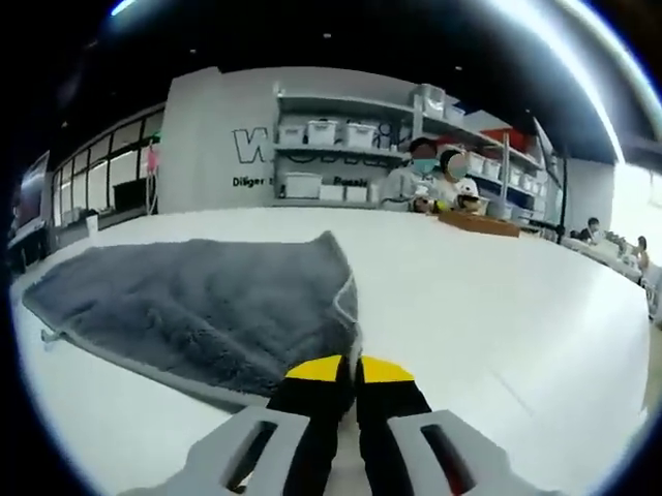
Operator: Estimate depth: the towel at (207, 300). Give it in centimetres.
Robot: 18.5 centimetres.
Operator: How far back from the lens is the wooden box at (478, 223)? Give it in centimetres.
Robot: 72.2 centimetres.
Operator: What is the true 3D distance from the wooden box at (478, 223) to the towel at (207, 300)? Give it in centimetres.
Robot: 86.4 centimetres.
Operator: Estimate how far from the lens the spot at pixel (399, 285) is. Give it in centimetres.
Robot: 26.2 centimetres.
Operator: is the spot at pixel (426, 320) more distant from the lens than the spot at pixel (404, 156)
(Y/N)
Robot: N.
Operator: Depth order question: does the spot at pixel (324, 105) come after the spot at pixel (308, 159) going away from the camera? (Y/N)
Robot: N.
Operator: Figure out whether the spot at pixel (213, 149) or the spot at pixel (270, 246) is nearer the camera.
Robot: The spot at pixel (270, 246).
Operator: How much is the distance from the spot at pixel (308, 159) to the spot at pixel (270, 246)? Give it in centimetres.
Robot: 247.2 centimetres.
